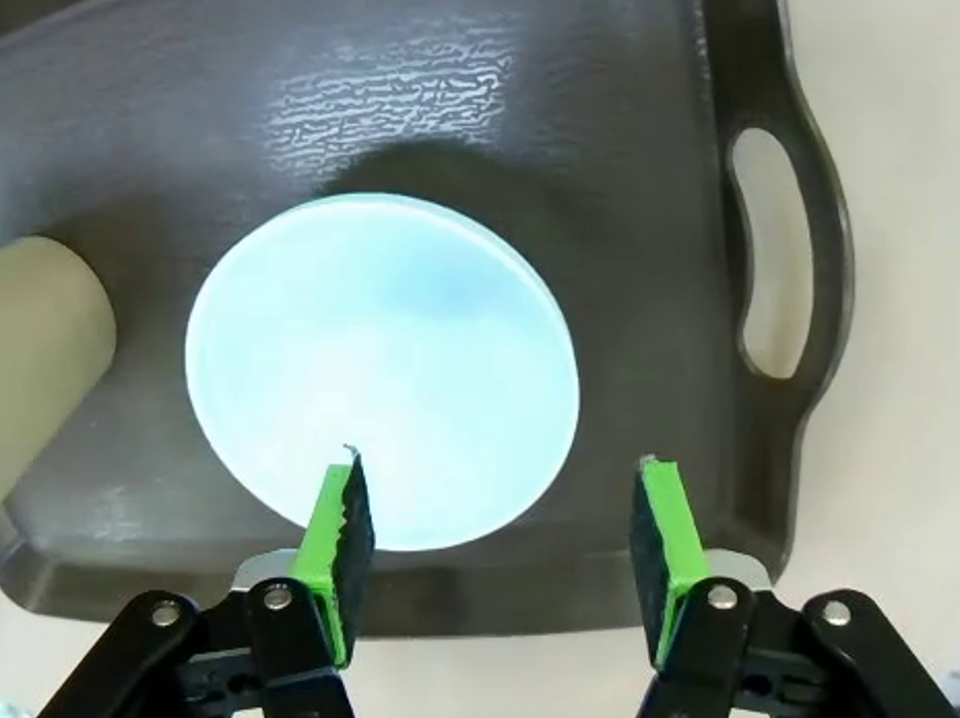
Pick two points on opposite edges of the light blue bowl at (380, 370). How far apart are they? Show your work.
Real size ≈ 11.2 cm
Opposite edges: (190, 313), (575, 425)
Apparent size = sqrt((575 - 190)^2 + (425 - 313)^2) = 401 px
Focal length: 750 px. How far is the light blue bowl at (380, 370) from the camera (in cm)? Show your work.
Distance from the camera = focal length * real size / apparent size = 750 * 11.2 / 401 = 20.9 cm
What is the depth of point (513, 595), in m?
0.295
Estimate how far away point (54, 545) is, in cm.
33.6
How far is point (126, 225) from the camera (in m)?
0.255
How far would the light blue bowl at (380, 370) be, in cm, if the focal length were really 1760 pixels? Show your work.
Distance from the camera = focal length * real size / apparent size = 1760 * 11.2 / 401 = 49.2 cm
